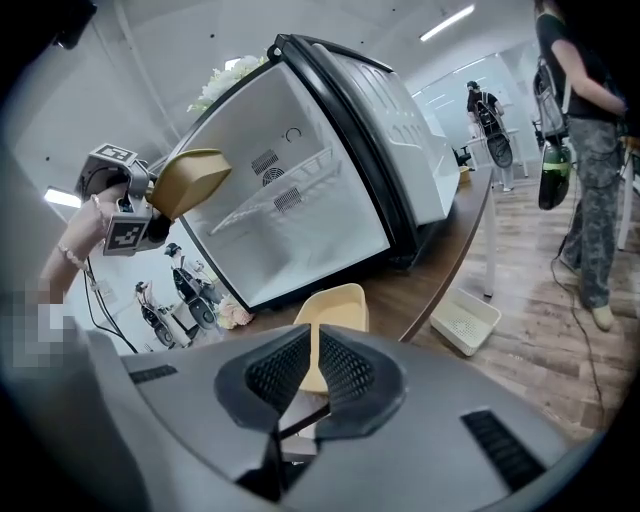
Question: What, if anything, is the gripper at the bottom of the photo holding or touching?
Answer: A yellow container is visible at the gripper's jaws, although it is not clear whether they are gripping it.

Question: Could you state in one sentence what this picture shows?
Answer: The picture shows a gripper's view of an open, white, fridge-like appliance on a table, with yellow containers close by and people in the background.

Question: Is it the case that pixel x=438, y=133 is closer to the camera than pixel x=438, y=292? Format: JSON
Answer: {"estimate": false}

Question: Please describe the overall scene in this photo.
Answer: A small white appliance resembling a mini fridge, with black trim and an empty interior, stands open on a brown table, with yellow containers nearby. A hand-held gripper with printed square markers holds one of the containers at the left. Several people, some wearing backpack-like equipment, are in the bright room with a wood-patterned floor behind it.

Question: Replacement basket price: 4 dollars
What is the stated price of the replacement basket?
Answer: The stated price of the replacement basket is 4 dollars.

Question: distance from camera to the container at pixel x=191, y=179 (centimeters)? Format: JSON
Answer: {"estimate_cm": 16.0}

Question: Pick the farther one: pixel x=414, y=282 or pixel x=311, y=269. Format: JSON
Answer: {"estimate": "pixel x=311, y=269"}

